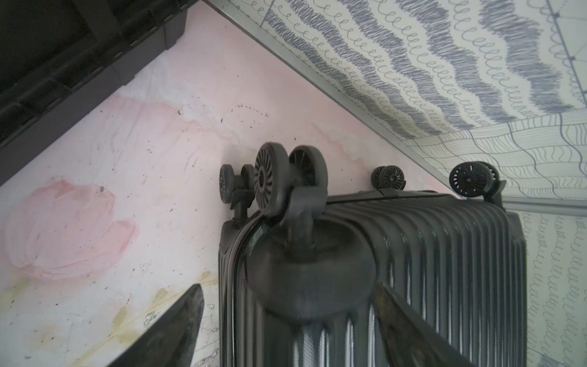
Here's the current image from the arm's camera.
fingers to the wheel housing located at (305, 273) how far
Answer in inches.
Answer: 1.2 inches
